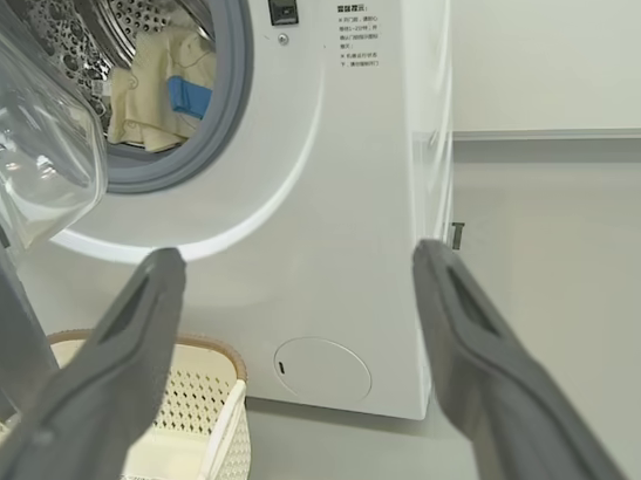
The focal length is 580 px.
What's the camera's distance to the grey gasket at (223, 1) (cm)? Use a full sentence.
In camera coordinates, the grey gasket at (223, 1) has a depth of 42.0 centimetres.
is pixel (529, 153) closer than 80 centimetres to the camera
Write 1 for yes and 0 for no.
0
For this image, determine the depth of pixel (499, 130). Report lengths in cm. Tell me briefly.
The distance between the lens and pixel (499, 130) is 107.4 centimetres.
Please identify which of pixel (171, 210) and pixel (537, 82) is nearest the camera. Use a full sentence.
Between pixel (537, 82) and pixel (171, 210), the nearer to the camera turns out to be pixel (171, 210).
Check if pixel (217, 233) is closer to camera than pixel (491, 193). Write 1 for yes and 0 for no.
1
